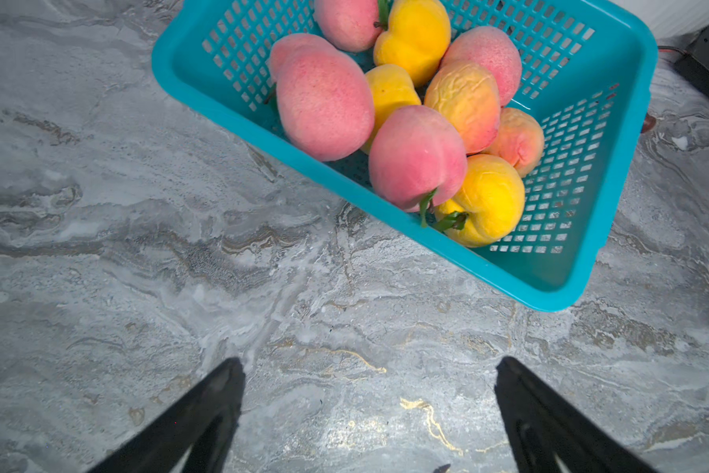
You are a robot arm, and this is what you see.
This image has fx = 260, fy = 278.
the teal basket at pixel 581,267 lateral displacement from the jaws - right by 14.8 cm
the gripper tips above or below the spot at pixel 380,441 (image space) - above
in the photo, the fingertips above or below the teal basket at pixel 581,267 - below
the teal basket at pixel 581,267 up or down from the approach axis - down
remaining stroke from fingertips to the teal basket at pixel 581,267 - 9.1 cm
